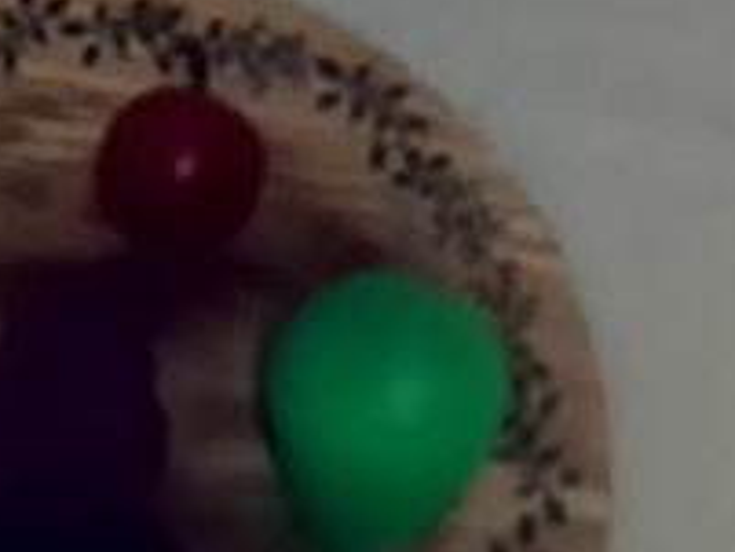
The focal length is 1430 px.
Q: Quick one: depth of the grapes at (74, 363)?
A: I'd say 38 centimeters.
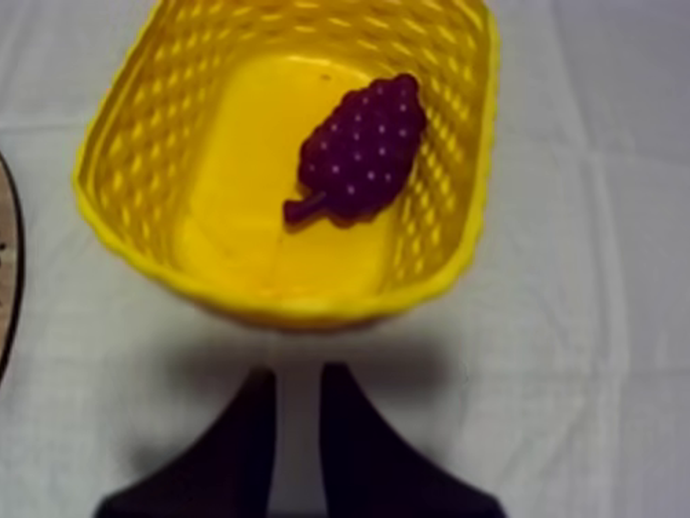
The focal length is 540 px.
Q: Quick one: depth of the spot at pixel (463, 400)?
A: I'd say 30 centimeters.
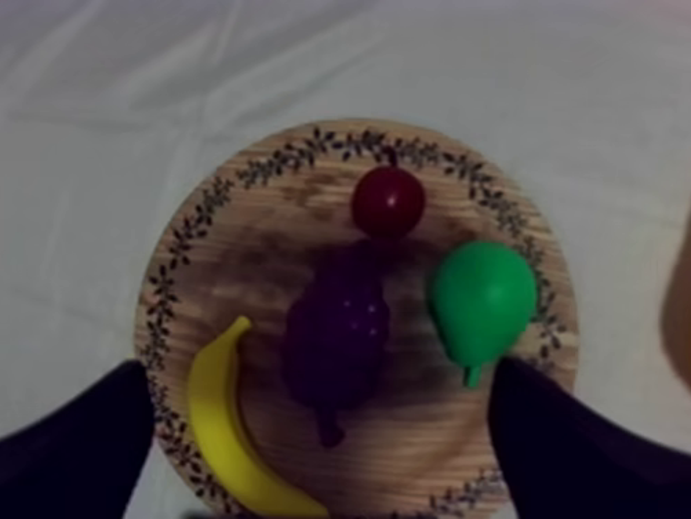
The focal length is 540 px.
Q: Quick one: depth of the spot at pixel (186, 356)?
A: I'd say 36 centimeters.
